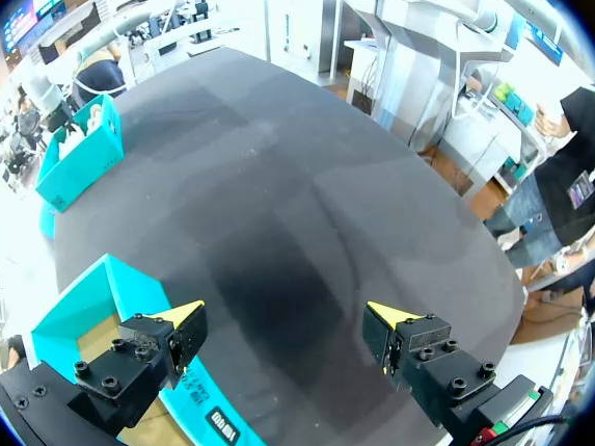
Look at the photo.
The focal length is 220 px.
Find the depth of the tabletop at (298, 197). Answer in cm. 41.6 cm.
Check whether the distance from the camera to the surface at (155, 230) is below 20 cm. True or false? False.
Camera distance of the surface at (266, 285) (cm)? 33.7 cm.
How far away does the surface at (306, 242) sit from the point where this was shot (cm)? 37.3 cm.
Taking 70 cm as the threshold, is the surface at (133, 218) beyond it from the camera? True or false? False.
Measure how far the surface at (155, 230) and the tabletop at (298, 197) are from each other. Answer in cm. 29.5 cm.
